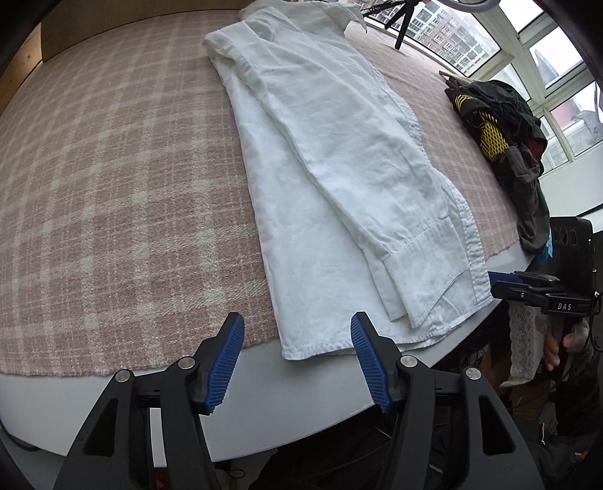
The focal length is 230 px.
<question>What is the depth value of the pink checked cloth at pixel x=112, y=188 (millimeters)? A rough figure will do. Answer in a sentence.</question>
<answer>I'd say 131 mm.</answer>
<question>Find the distance between pixel x=483, y=303 and the camera. Measure in millimeters. A rough figure will do. Tell me briefly.</question>
<answer>Approximately 202 mm.</answer>
<question>Tell which is farther away: pixel x=180, y=186 or pixel x=257, y=57. Tell me briefly.</question>
<answer>Pixel x=257, y=57, by depth.</answer>
<question>I'd like to know the distance between the pink checked cloth at pixel x=112, y=188 and pixel x=186, y=256. Measure in millimeters. A rough figure will do. Tell me briefly.</question>
<answer>Roughly 89 mm.</answer>
<question>What's the distance from my viewpoint to pixel x=348, y=312 (millimeters)? A rough figure will do. Tell me briefly.</question>
<answer>159 mm from the camera.</answer>
<question>I'd like the distance from the camera to pixel x=179, y=94. Measure in millimeters. A rough figure will do. Tell me briefly.</question>
<answer>168 mm or so.</answer>
<question>Tell me how far it is between pixel x=348, y=312 and pixel x=179, y=94. Measure in millimeters. A rough figure will do. Tell me briefly.</question>
<answer>Roughly 254 mm in a straight line.</answer>
